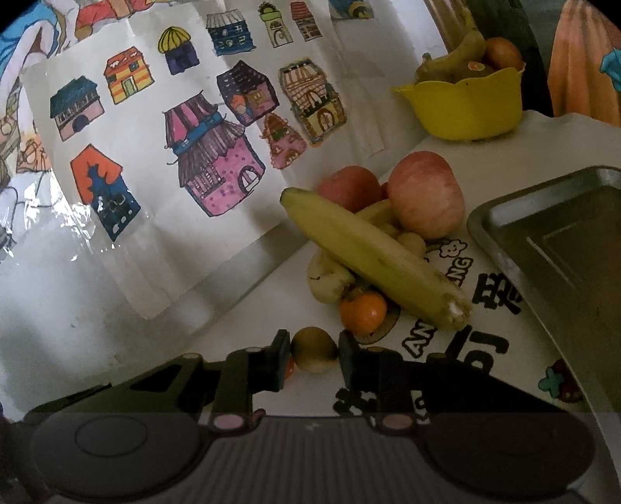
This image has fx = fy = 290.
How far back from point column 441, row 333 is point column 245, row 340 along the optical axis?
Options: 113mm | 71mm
71mm

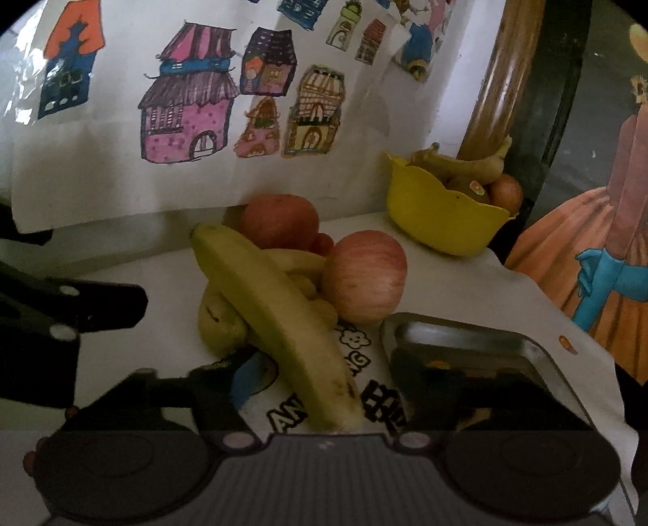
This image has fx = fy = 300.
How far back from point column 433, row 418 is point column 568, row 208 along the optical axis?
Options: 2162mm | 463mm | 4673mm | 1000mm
463mm

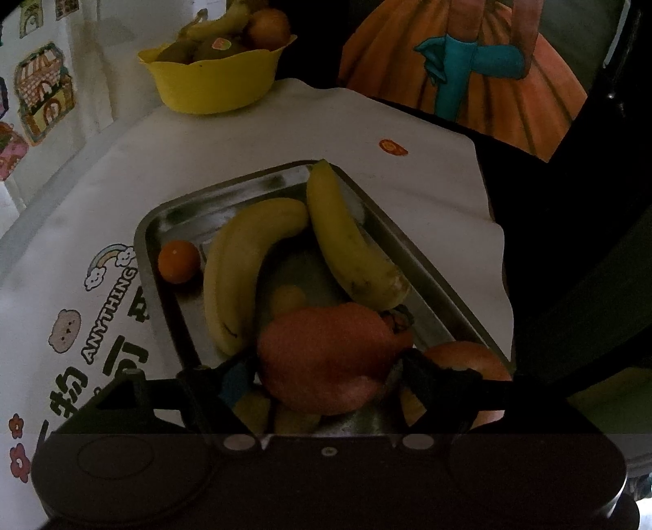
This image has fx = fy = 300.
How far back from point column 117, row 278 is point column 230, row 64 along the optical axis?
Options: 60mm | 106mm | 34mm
60mm

